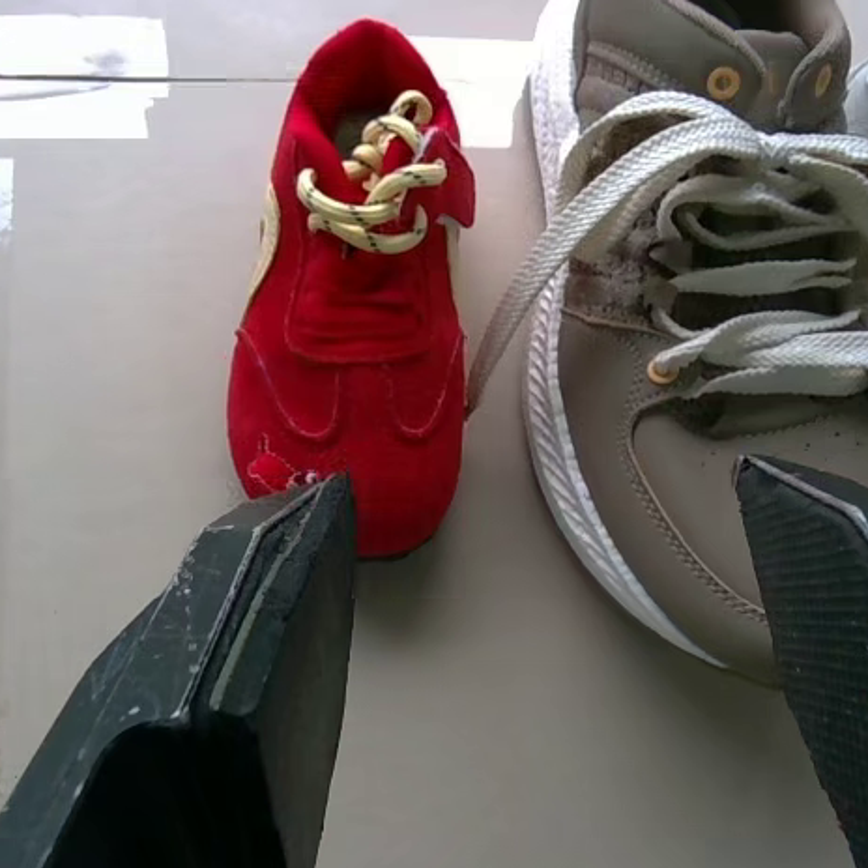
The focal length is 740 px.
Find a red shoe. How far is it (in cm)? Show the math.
Location: (358, 300)
Edge pixels: (257, 279), (453, 294)
Apparent span = √((453 − 257)² + (294 − 279)²) = 197 px
Actual span ≈ 5.9 cm
Distance = focal length × actual span ÷ apparent span = 740 × 5.9 ÷ 197 = 22.2 cm
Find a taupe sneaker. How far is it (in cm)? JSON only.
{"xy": [709, 337], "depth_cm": 19.7}
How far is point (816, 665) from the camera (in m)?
0.080
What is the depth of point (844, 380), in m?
0.199
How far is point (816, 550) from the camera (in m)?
0.080
